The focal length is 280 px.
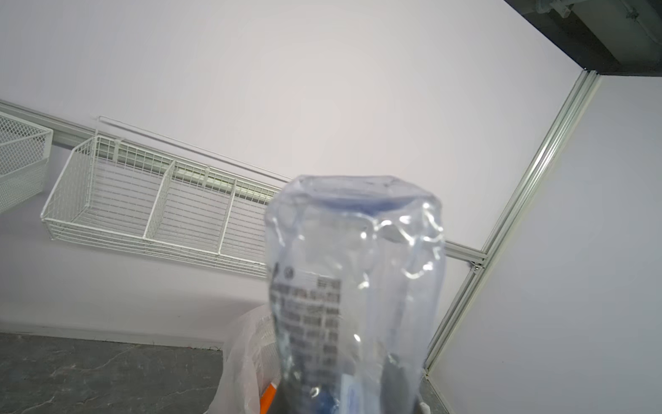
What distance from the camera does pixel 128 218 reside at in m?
0.568

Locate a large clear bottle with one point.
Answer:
(357,280)

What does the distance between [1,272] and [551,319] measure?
1.185 m

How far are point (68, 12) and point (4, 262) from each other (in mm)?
438

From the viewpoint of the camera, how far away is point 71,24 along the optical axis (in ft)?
1.490

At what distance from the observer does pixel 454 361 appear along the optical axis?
89.8cm

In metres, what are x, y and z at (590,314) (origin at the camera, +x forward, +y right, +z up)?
(0.620, 0.586, -0.227)

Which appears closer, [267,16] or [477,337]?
[267,16]

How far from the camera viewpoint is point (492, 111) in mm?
712

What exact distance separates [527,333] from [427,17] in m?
0.759

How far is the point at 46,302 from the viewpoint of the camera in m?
0.585

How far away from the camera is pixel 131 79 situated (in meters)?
0.497

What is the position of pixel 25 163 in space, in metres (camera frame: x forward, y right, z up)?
(0.451, -0.470, 0.062)

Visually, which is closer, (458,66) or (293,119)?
(293,119)

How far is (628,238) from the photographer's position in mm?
599

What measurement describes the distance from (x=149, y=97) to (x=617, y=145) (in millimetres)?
1013

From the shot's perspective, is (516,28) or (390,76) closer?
(390,76)

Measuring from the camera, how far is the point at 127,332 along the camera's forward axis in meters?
0.647
